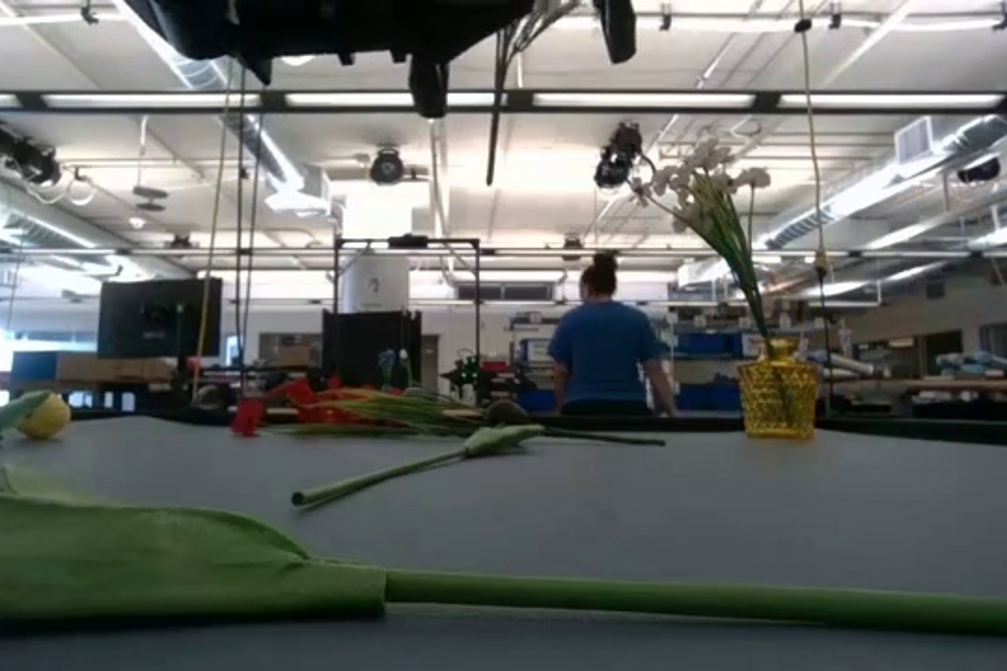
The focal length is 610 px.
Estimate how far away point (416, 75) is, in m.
0.501
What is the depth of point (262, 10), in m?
0.441
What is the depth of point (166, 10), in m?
0.427
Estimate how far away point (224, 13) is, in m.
0.449
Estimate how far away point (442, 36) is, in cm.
45.4
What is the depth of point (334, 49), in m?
0.459
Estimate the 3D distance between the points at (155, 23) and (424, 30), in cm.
20.2
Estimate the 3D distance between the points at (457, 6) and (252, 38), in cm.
15.3
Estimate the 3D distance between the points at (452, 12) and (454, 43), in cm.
2.8
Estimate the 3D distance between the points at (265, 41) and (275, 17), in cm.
2.1
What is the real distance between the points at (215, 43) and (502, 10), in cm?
22.0
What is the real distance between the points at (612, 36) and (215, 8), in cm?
30.0
